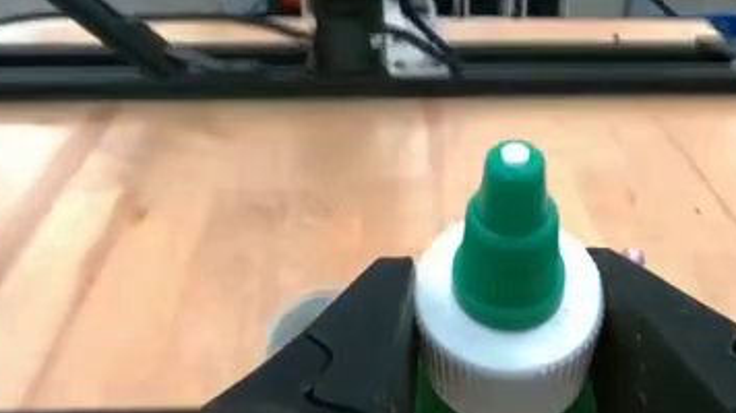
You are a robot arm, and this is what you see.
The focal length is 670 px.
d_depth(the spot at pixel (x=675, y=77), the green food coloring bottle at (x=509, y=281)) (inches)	17.5
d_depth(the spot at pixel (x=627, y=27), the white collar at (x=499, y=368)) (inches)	22.2
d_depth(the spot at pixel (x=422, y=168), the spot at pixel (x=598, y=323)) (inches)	14.3
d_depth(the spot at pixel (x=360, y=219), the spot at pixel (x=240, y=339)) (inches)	2.9
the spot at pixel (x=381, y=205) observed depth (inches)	16.6
